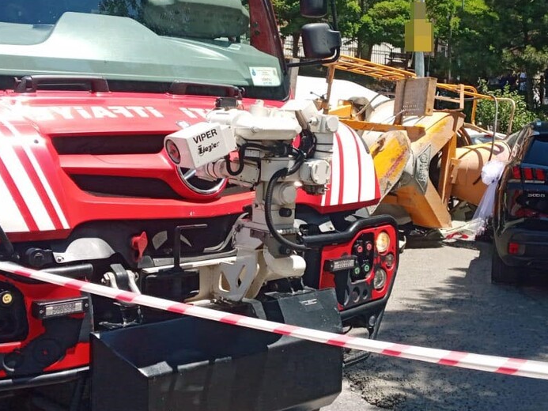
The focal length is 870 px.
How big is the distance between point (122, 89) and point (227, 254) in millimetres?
907

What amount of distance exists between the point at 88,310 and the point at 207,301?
0.63m

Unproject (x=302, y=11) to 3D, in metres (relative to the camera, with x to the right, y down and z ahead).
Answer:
(0.16, -1.07, 4.74)

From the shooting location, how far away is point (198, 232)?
356cm

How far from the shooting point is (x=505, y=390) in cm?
527

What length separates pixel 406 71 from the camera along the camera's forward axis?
14350 millimetres

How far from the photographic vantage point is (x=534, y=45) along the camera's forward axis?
75.7 feet

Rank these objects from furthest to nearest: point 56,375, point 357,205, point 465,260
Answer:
point 465,260 > point 357,205 > point 56,375

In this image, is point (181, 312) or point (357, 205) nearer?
point (181, 312)

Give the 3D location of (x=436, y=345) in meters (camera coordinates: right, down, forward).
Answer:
(1.17, 1.01, 6.20)

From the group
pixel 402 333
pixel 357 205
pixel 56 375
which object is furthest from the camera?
pixel 402 333

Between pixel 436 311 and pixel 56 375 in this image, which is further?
pixel 436 311

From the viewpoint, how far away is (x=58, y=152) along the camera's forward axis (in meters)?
3.25

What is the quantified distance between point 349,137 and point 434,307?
11.4ft

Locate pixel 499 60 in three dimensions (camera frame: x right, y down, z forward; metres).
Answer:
(6.16, -3.97, 23.21)

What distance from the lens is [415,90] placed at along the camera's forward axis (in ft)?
33.9

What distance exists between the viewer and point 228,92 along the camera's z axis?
4222 mm

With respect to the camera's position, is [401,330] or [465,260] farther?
[465,260]

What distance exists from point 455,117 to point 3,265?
27.8 feet

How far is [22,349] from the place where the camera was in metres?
2.96

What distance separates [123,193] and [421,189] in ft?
22.6

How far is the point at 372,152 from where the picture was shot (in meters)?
9.44

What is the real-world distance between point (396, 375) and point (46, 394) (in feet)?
9.71
